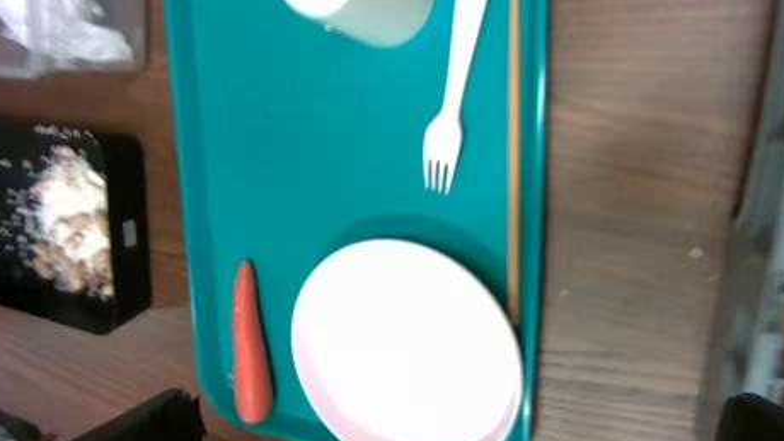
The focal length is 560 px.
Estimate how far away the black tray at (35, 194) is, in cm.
55.7
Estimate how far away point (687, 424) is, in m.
0.363
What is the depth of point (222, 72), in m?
0.434
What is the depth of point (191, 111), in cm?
44.7
